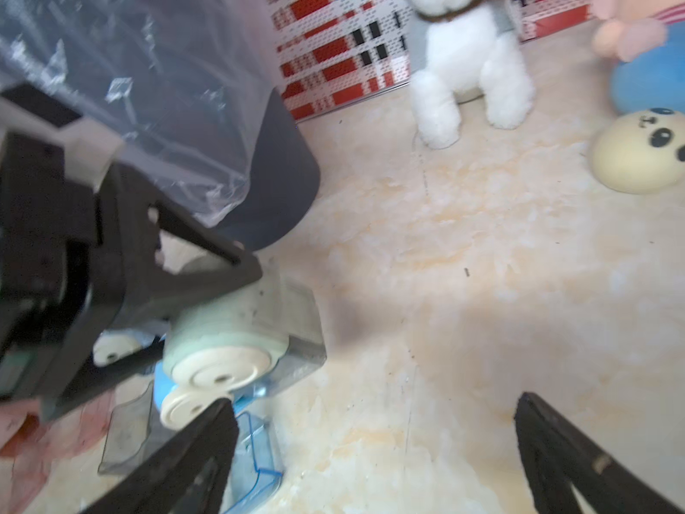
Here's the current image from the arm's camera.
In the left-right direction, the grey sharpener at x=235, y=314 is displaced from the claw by 73 mm to the left.
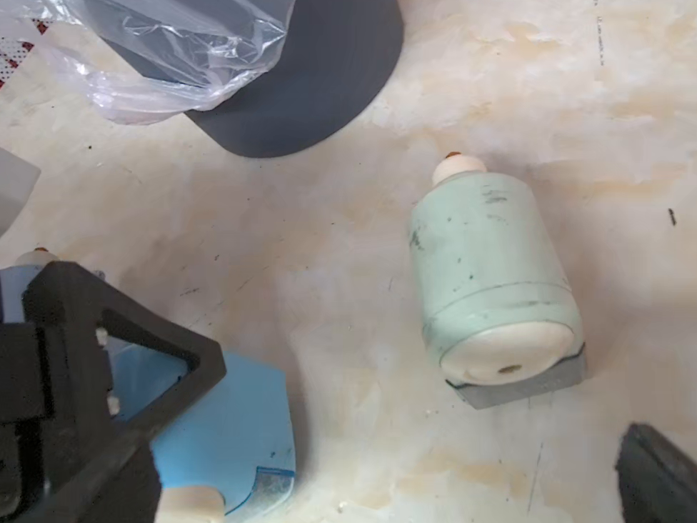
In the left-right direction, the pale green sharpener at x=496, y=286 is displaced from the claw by 37 mm to the right.
